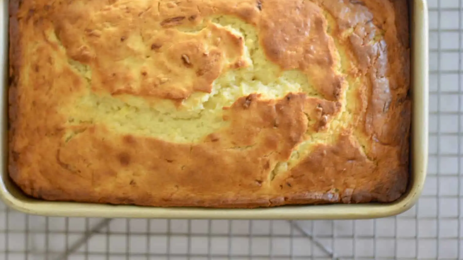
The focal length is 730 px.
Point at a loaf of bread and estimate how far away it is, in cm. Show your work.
Location: (211, 89)
Edge pixels: (11, 86), (407, 92)
Apparent span = √((407 - 11)² + (92 - 86)²) = 396 px
True span ≈ 22.0 cm
Depth = focal length × true span / apparent span = 730 × 22.0 / 396 = 40.6 cm
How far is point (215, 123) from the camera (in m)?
0.406
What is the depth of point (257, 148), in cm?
40.4
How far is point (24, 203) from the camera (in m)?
0.411
